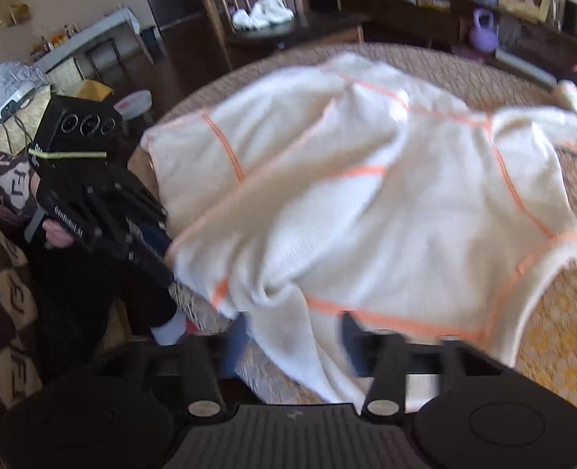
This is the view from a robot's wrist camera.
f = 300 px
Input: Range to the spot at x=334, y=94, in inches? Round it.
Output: 16
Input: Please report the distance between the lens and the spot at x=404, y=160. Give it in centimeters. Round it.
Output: 28
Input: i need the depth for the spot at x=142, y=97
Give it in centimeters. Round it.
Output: 146
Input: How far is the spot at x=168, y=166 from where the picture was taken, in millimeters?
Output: 353
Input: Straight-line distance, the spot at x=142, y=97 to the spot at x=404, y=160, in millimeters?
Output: 1664
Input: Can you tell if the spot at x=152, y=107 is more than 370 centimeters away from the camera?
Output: no
